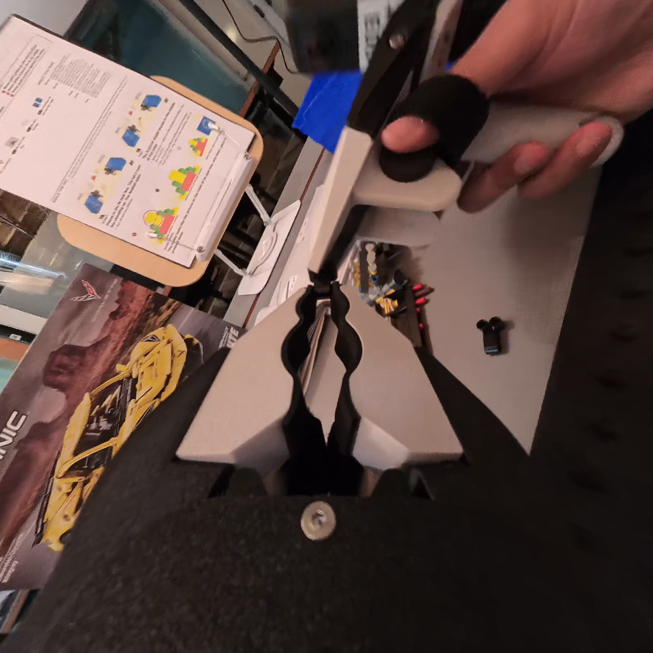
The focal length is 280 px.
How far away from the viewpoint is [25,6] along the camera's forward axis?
2.605 m

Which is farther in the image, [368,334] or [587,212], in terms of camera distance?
[587,212]

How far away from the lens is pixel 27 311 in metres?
3.108

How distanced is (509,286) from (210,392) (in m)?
0.201

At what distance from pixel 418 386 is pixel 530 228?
0.187 metres

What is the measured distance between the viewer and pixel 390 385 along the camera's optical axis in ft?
0.270

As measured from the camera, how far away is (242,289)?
66.9 centimetres

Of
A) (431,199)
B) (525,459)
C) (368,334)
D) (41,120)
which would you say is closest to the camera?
(525,459)

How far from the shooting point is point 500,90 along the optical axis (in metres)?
0.129

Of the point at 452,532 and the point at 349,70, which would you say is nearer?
the point at 452,532

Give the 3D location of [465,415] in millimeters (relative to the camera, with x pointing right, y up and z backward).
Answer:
(36, -23, -74)

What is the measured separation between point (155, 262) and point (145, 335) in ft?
0.432

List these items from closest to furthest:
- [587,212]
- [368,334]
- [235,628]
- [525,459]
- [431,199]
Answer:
[235,628], [525,459], [368,334], [431,199], [587,212]

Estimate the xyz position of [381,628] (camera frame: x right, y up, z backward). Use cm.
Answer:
(0.7, -4.1, -4.0)

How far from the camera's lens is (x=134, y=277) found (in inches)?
70.37

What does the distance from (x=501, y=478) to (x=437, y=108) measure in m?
0.134

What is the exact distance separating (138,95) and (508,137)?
0.628 m

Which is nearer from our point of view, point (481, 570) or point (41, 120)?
point (481, 570)

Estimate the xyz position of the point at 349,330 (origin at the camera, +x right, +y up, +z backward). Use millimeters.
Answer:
(8, -1, -105)

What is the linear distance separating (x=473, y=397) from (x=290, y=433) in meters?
0.051

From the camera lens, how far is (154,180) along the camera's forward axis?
484 mm

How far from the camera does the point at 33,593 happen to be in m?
1.357

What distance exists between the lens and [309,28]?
171 mm
